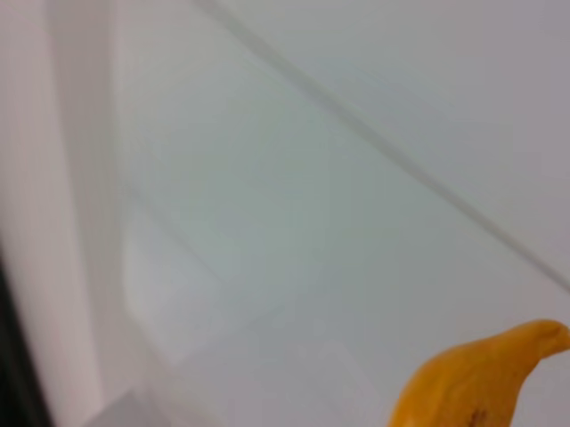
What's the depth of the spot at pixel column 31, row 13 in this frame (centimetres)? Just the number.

87.1

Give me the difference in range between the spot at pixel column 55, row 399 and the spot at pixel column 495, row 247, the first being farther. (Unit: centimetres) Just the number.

184.7

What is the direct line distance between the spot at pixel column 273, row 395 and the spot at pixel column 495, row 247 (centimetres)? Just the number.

45.9

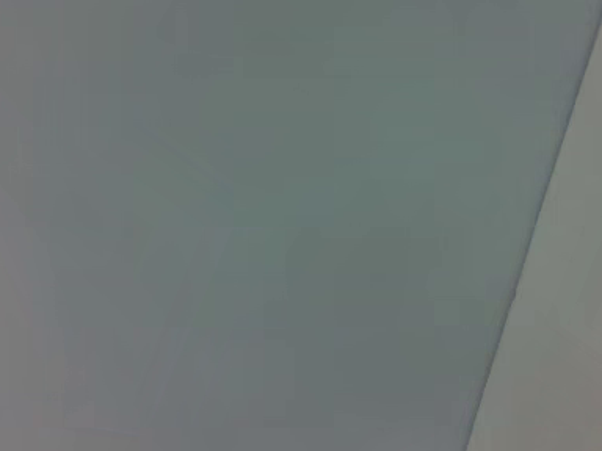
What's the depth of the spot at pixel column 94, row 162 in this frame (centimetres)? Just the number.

39.2

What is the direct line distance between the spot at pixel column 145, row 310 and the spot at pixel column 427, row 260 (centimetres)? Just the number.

12.6

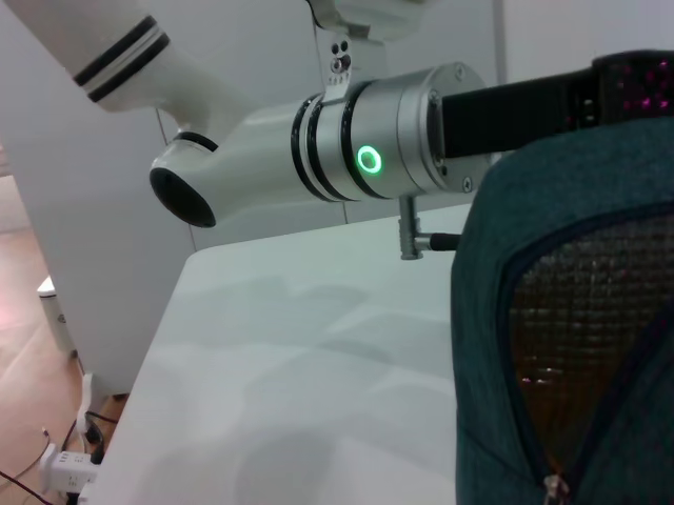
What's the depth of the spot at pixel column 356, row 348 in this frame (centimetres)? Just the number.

45.1

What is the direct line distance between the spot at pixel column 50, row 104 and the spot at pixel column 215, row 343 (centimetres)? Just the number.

102.6

